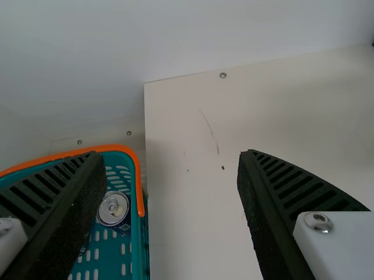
3D dist pixel (274, 161) to the can at (112, 207)	30.3 centimeters
line length pixel (301, 58) to pixel (212, 252)	40.9 centimeters
more remote of the can at (112, 207) and pixel (47, 58)	Pixel (47, 58)
